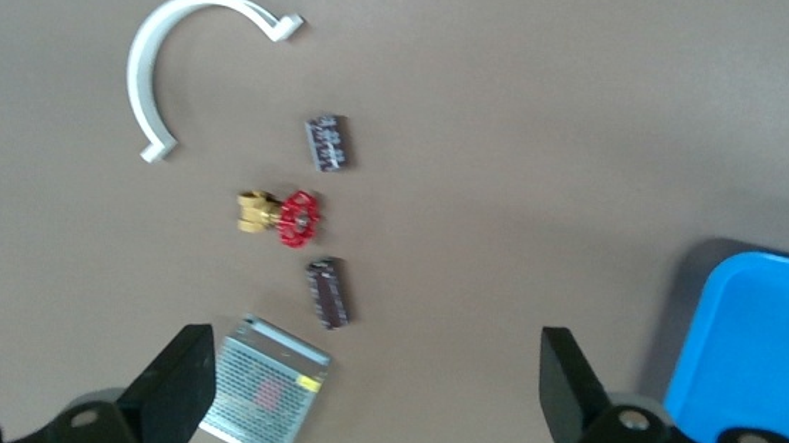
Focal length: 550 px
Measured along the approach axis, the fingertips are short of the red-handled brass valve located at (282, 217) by 32 centimeters.
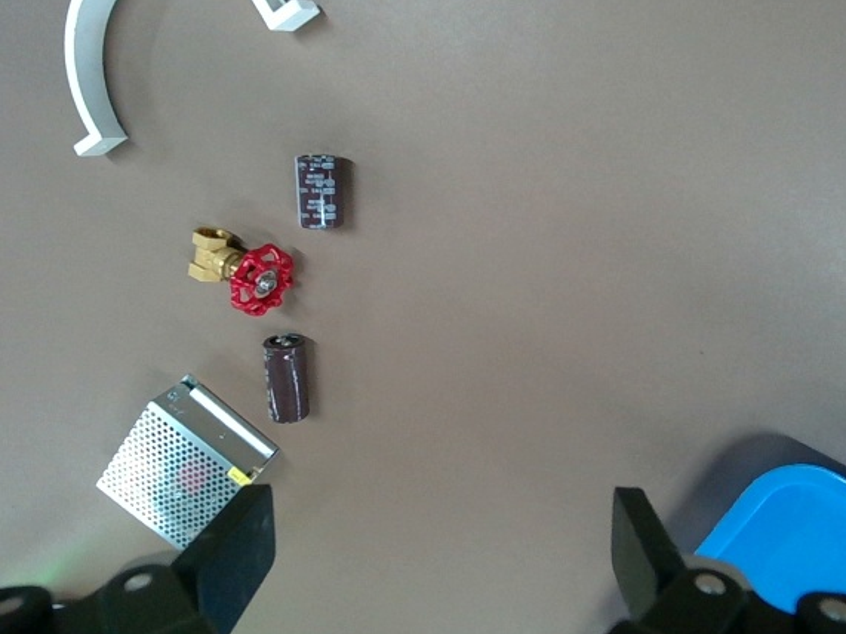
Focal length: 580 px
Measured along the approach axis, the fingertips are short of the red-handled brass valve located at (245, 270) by 22 centimeters.
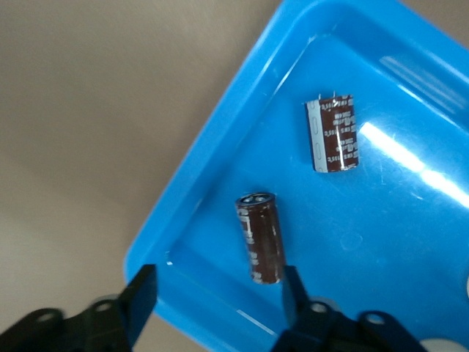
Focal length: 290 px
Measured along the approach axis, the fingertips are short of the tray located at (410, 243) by 5 centimeters.
